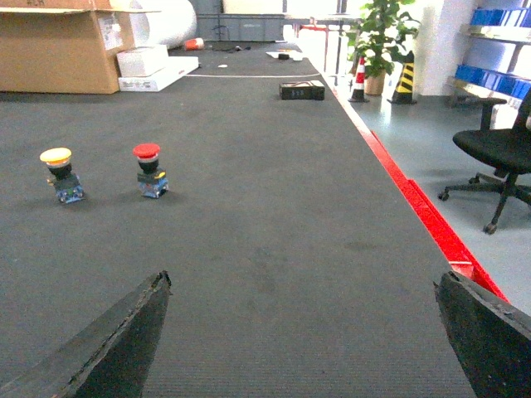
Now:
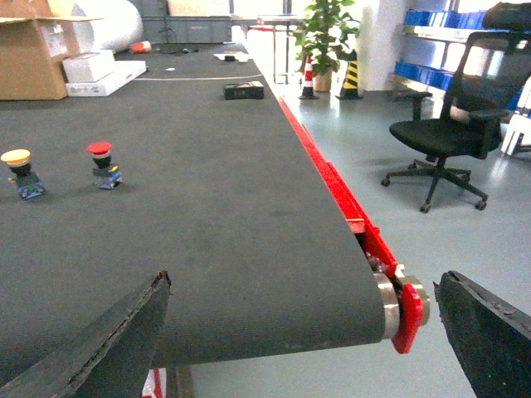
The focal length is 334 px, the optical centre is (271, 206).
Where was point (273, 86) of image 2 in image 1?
[331, 86]
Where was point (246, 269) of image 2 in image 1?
[323, 325]
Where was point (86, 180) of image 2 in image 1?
[130, 185]
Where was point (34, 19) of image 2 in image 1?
[92, 10]
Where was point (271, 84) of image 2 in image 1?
[330, 85]
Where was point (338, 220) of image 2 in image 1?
[438, 263]
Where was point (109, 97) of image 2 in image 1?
[160, 93]
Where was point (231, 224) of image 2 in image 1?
[299, 256]
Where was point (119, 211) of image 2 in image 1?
[164, 227]
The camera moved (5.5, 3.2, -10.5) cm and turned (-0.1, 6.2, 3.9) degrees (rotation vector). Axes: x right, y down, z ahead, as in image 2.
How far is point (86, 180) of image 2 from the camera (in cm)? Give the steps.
In image 1: (130, 185)
Lens distortion: small
Corrected for the turn = (130, 185) rotated by (0.1, -6.2, -3.9) degrees = (84, 195)
Disparity in y = 195 - 180 = 15 px
Pixels from centre = 195 - 206 = -11 px
Depth = (focal length * move down - pixels from centre * move ahead) / disparity = (334 * 3.2 - (-11) * (-10.5)) / 15 = (1068.8 - 115.5) / 15 = 953.3 / 15 = 63.6 cm
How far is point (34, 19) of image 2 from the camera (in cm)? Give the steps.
In image 1: (92, 10)
Lens distortion: small
Corrected for the turn = (92, 10) rotated by (0.1, -6.2, -3.9) degrees = (28, 10)
Disparity in y = 10 - 19 = -9 px, too small to triangulate
Depth: about 103.6 cm
